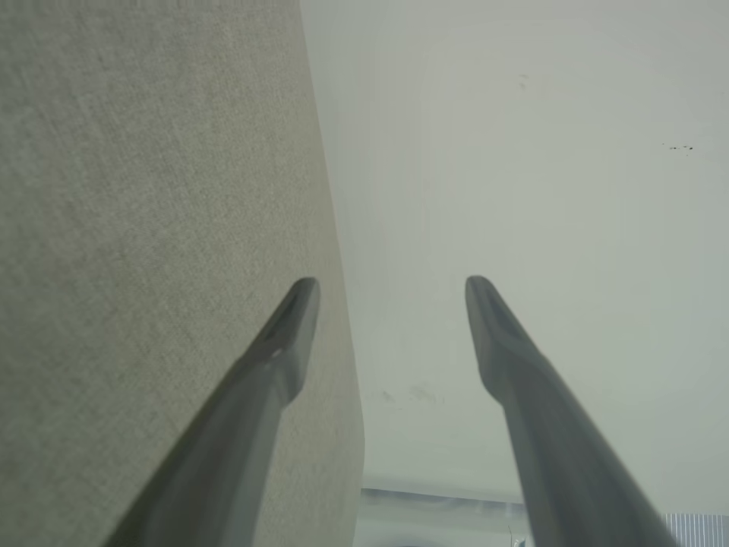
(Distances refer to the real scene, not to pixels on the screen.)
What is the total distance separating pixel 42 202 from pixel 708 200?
692mm

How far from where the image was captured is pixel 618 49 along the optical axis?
16.67 inches

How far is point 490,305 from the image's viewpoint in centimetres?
8.8

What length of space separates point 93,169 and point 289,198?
5.43 inches

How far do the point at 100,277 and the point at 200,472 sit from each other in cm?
9.9

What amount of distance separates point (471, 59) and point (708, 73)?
1.030 ft

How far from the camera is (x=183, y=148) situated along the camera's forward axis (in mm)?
160

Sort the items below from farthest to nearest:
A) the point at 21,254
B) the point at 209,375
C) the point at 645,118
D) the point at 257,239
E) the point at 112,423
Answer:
the point at 645,118 → the point at 257,239 → the point at 209,375 → the point at 112,423 → the point at 21,254

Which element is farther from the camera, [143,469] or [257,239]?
[257,239]

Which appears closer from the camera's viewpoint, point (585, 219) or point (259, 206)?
point (259, 206)

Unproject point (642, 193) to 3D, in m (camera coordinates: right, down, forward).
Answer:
(0.403, -0.117, 0.488)

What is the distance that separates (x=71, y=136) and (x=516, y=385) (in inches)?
5.66

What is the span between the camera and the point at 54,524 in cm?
12.5

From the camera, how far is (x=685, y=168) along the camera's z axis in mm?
459

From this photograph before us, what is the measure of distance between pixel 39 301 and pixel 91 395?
0.123ft

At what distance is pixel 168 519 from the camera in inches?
2.17

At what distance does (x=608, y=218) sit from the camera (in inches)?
20.21

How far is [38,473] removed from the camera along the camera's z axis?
0.119 meters

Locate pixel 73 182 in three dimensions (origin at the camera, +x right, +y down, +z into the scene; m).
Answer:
(-0.090, -0.028, 0.120)

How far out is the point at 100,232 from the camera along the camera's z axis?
0.427ft

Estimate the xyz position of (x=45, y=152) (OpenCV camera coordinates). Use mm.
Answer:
(-92, -35, 112)

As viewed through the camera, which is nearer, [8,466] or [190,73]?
[8,466]

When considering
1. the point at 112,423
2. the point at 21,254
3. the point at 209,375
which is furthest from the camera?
the point at 209,375
